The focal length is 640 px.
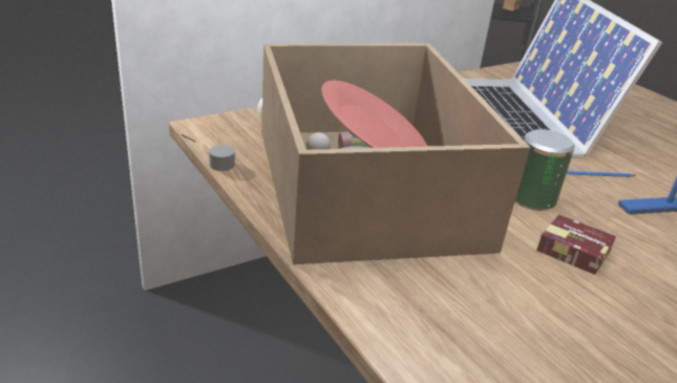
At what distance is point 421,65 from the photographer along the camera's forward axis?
1183 mm

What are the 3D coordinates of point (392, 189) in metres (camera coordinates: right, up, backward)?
(0.068, 0.003, -0.834)

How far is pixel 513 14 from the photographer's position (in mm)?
2467

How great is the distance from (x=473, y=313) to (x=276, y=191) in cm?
36.4

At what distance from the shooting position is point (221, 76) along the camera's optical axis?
60.78 inches

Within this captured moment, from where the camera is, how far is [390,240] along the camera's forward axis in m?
0.878

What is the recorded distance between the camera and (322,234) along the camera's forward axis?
2.785ft

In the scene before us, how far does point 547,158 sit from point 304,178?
404 millimetres

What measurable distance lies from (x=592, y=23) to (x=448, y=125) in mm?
426

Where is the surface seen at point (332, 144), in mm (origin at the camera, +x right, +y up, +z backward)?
(-12, 86, -1174)

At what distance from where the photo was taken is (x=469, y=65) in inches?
77.82

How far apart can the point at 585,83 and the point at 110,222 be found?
1.426 m

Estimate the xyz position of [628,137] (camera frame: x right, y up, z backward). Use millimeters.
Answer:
(567, 104, -1304)

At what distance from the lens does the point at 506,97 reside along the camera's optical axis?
4.610 ft

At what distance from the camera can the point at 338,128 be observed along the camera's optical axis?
3.985ft

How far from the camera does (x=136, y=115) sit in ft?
4.837

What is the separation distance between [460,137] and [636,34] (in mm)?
396
